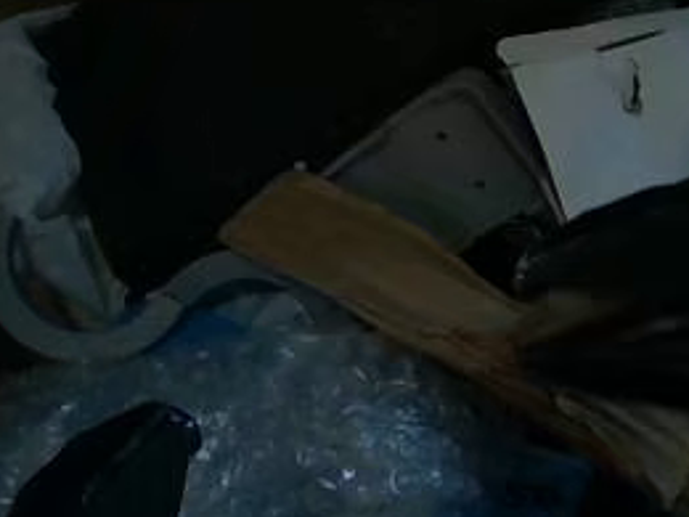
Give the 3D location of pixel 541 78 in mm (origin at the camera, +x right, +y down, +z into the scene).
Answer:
(56, -50, 305)

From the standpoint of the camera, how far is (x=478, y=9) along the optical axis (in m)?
0.325

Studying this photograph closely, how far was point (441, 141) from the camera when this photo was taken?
0.314 metres

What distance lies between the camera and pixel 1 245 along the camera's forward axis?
32.1 centimetres

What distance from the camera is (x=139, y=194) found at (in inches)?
12.85

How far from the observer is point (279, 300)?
0.989ft

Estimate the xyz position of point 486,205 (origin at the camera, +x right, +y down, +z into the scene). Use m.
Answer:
(0.040, -0.015, 0.305)

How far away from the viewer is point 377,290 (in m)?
0.279

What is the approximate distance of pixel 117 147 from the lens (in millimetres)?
340

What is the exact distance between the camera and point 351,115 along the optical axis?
321 millimetres

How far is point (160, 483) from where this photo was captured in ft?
0.343

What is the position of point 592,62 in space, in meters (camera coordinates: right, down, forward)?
(0.071, -0.056, 0.308)
